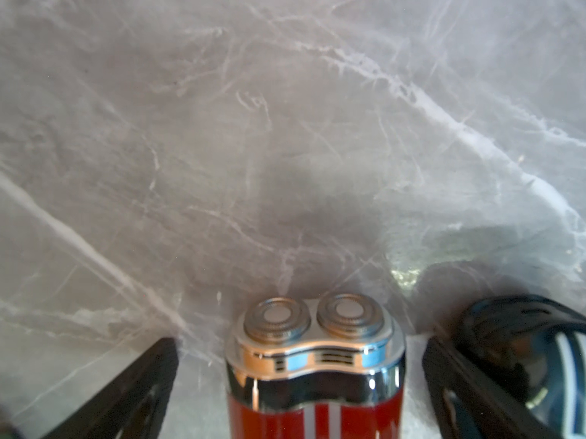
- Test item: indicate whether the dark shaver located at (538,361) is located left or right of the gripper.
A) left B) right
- B
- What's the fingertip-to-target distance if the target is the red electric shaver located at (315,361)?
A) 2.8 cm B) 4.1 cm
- A
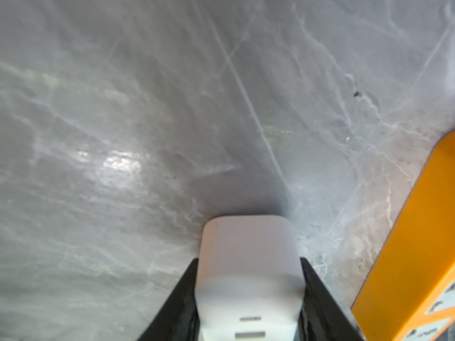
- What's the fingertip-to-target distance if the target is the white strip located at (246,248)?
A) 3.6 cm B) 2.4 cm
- B
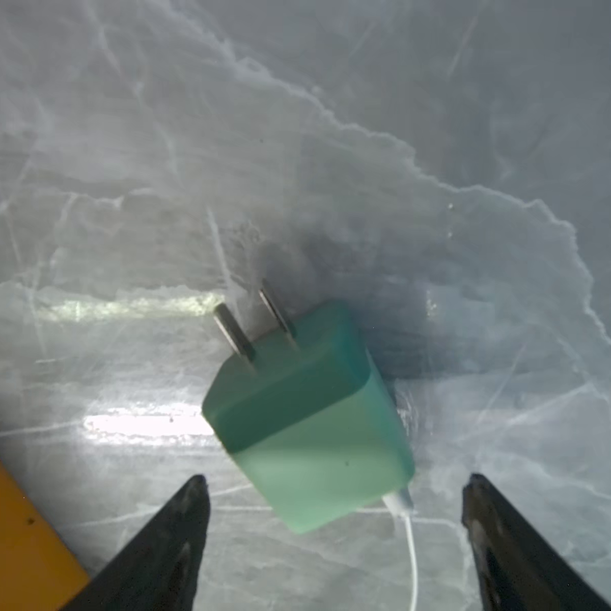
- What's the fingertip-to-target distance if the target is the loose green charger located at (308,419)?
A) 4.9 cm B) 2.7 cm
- B
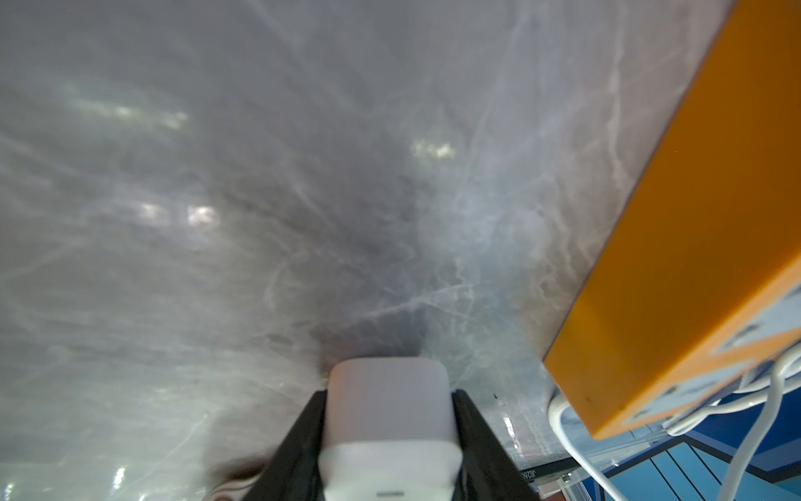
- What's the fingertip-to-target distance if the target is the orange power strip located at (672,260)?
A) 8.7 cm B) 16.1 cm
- A
